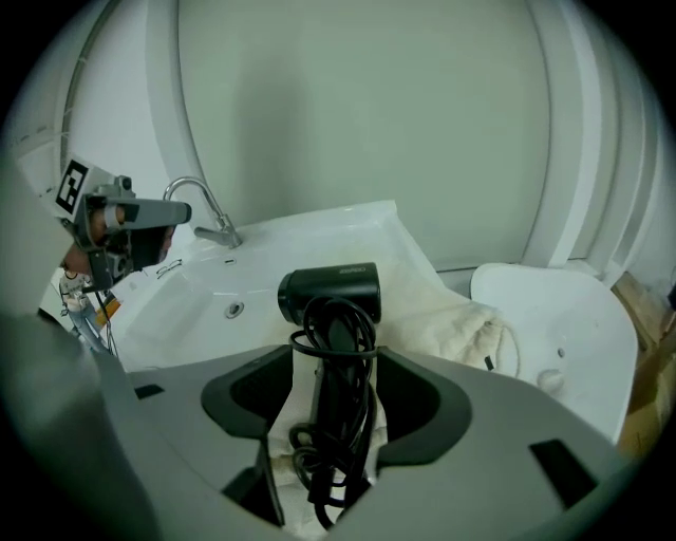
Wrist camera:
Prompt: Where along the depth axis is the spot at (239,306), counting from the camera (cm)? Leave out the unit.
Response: 45.3

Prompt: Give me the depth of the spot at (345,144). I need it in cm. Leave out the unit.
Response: 43.6

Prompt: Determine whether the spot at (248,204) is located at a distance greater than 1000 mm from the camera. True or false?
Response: false

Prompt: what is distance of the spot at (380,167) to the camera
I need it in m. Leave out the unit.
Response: 0.470

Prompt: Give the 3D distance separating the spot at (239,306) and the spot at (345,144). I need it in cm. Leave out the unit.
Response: 62.4

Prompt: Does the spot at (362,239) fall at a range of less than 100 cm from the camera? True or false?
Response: true

